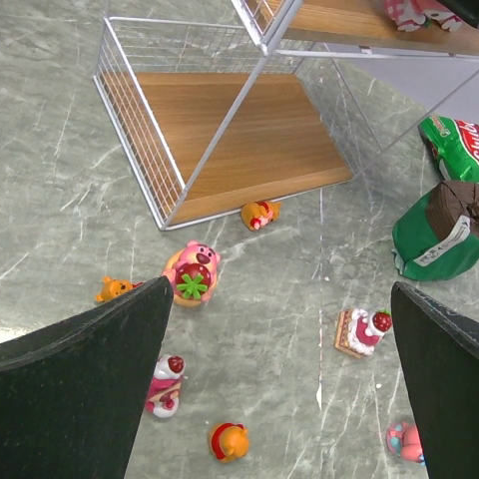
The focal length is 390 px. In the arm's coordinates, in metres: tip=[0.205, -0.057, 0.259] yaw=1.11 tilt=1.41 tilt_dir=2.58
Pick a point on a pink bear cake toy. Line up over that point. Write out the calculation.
Pink bear cake toy: at (162, 403)
Where the gripper would land: (134, 379)
Offset right in the image ≈ 0.021 m
Offset up in the image ≈ -0.020 m
Image right, in the arm's axes = (cos(yaw), sin(yaw)) = (cos(1.11), sin(1.11)) = (0.445, 0.896)
Image up, in the arm's axes = (-sin(yaw), cos(yaw)) = (-0.896, 0.445)
Move = offset right * image right + offset up * image up = 0.021 * (0.445, 0.896) + (-0.020) * (-0.896, 0.445) = (0.027, 0.010) m
Target = tip + move = (0.205, -0.057) + (0.027, 0.010) = (0.232, -0.047) m
Distance to move = sqrt(0.027^2 + 0.010^2) = 0.029 m
Lined up to begin with (within 0.02 m)? 0.029 >= 0.02, so no
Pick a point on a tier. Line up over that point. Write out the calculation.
Tier: at (274, 152)
Where the gripper would land: (134, 379)
Offset right in the image ≈ 0.113 m
Offset up in the image ≈ 0.295 m
Image right, in the arm's axes = (cos(yaw), sin(yaw)) = (cos(1.11), sin(1.11)) = (0.445, 0.896)
Image up, in the arm's axes = (-sin(yaw), cos(yaw)) = (-0.896, 0.445)
Move = offset right * image right + offset up * image up = 0.113 * (0.445, 0.896) + 0.295 * (-0.896, 0.445) = (-0.214, 0.233) m
Target = tip + move = (0.205, -0.057) + (-0.214, 0.233) = (-0.009, 0.176) m
Distance to move = sqrt((-0.214)^2 + 0.233^2) = 0.316 m
Lined up to begin with (within 0.02 m)? 0.316 >= 0.02, so no
